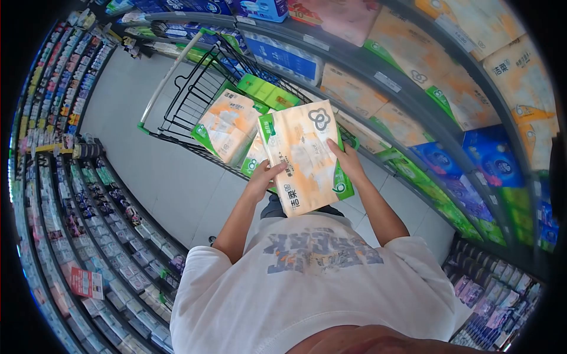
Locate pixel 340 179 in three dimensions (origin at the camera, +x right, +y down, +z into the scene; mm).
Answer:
(142, 2, 474)

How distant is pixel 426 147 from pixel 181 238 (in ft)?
7.131

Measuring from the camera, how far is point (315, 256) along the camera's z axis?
289 millimetres

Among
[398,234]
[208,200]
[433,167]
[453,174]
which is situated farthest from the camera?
[208,200]

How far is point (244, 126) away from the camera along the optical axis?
667 mm

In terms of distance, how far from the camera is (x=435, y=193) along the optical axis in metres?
1.032

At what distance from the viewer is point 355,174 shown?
16.78 inches

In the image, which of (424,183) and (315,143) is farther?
(424,183)

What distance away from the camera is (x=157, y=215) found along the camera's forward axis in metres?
1.585

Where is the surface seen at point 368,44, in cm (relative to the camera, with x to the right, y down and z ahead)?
(28.5, -47.8, 46.2)

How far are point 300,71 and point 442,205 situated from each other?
4.825 ft

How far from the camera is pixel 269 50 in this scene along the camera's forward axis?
712 mm

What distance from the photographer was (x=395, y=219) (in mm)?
383

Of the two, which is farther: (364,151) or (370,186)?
(364,151)

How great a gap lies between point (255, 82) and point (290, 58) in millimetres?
199

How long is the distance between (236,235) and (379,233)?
0.351 m

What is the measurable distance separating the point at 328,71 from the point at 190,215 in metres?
1.636

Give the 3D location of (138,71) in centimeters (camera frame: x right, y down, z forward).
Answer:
(-171.9, -124.2, 127.0)

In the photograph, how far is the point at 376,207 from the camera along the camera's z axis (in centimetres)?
40.8

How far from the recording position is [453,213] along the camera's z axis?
1066 millimetres

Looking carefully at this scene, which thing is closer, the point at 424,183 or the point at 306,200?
the point at 306,200

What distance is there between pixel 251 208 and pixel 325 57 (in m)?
0.598

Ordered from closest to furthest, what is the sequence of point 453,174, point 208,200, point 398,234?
point 398,234 < point 453,174 < point 208,200
